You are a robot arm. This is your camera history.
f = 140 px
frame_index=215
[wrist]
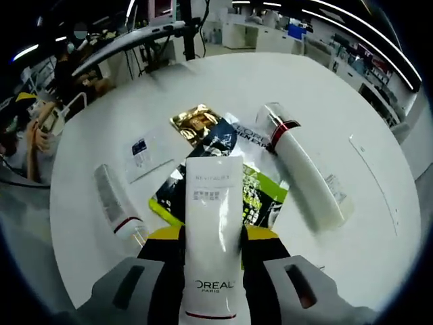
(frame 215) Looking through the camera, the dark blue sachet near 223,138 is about 7 in away.
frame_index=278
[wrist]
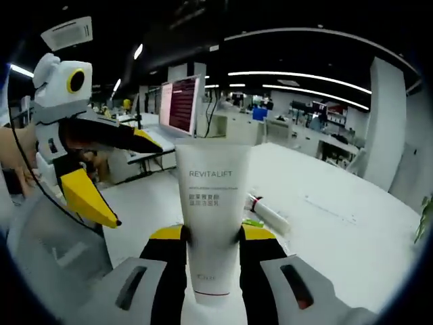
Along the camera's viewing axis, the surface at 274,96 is 216 in out.
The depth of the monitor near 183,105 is 21 in.
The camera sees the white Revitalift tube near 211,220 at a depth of 4 in.
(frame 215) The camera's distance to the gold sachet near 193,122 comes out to 8 in.
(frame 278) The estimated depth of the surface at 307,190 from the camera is 19 in.
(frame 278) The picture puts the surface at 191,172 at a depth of 4 in.
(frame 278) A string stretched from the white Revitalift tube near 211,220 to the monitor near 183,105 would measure 21 in.
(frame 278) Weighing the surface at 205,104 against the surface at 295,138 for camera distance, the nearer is the surface at 295,138.
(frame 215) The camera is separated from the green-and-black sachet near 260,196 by 5 in.
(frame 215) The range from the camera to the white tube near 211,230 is 4 in.
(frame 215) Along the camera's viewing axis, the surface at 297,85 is 11 in out.
